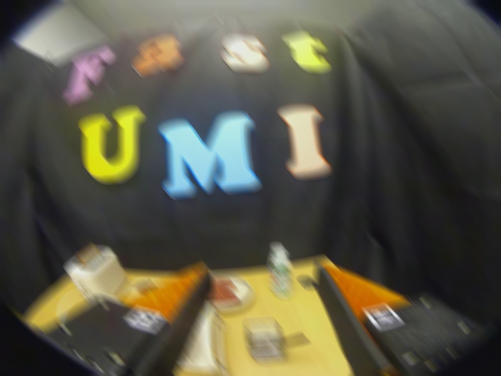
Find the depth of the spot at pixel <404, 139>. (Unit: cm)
59.7 centimetres
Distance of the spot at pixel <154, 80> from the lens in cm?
65.9 centimetres
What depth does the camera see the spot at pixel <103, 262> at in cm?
48.7 centimetres
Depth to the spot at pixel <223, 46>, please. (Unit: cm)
68.1 centimetres
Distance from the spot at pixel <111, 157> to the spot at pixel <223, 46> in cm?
68.6 centimetres
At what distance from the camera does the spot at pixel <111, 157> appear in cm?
66.0 centimetres
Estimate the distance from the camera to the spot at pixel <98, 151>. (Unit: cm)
65.0 centimetres
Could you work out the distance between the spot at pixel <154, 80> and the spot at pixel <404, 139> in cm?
99.5 centimetres
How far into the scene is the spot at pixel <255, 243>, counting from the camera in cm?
73.9 centimetres
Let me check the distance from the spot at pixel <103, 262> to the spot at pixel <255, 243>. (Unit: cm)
54.6 centimetres
